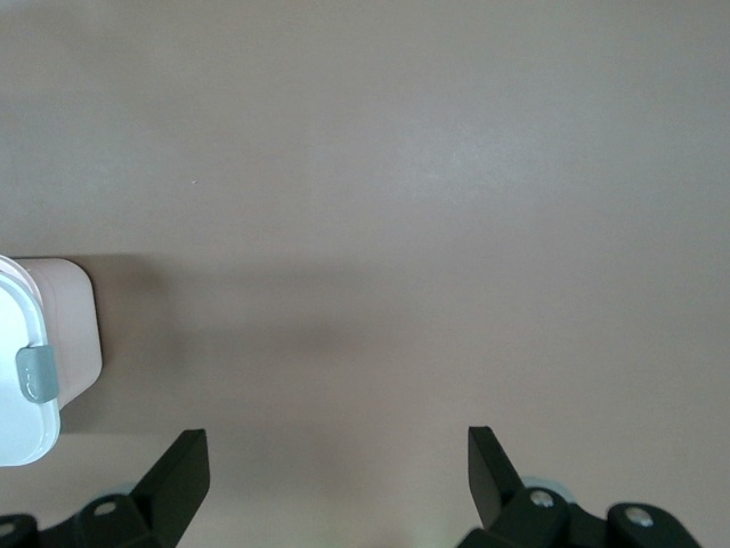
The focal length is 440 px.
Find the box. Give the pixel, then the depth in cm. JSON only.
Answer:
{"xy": [69, 325], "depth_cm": 55.8}

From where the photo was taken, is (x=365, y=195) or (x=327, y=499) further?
(x=327, y=499)

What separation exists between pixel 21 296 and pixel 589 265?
0.697 m

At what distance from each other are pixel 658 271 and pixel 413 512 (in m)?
0.497

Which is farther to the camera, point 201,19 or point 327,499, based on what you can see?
point 327,499

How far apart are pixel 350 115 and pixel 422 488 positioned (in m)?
0.548

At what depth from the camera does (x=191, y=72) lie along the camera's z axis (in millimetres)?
582

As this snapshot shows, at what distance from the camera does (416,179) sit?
1.940 feet

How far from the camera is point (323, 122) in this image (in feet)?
1.919

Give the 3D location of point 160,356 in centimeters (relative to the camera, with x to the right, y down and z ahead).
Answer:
(-30.6, 11.9, 64.8)

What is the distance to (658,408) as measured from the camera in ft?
2.056

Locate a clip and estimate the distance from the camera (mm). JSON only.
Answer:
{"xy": [35, 375], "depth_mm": 488}

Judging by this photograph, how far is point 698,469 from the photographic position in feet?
2.095

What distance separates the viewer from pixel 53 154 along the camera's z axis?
60.8cm

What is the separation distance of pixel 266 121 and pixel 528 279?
0.415 metres

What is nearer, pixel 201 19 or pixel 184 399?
pixel 201 19

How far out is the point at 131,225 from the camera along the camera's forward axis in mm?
619

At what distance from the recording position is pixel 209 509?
68.6cm

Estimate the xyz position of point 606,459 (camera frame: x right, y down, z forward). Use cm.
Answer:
(35.0, 27.0, 64.3)
